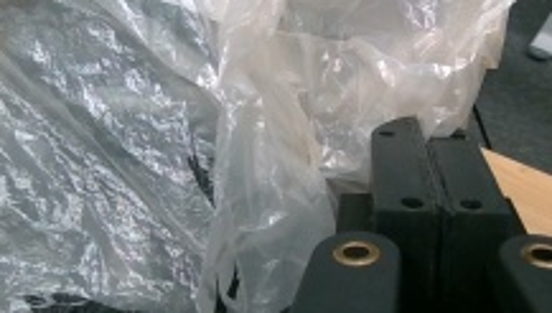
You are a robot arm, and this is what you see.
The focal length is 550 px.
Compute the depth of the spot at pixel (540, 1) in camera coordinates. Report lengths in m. 1.656 meters
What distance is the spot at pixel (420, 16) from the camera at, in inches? 4.7 inches
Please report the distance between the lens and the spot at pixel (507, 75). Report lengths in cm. 146.2 centimeters
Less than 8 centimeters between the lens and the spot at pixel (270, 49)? No
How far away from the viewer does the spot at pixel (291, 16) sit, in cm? 12.7 centimeters
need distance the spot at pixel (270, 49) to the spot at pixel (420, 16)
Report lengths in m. 0.034 meters
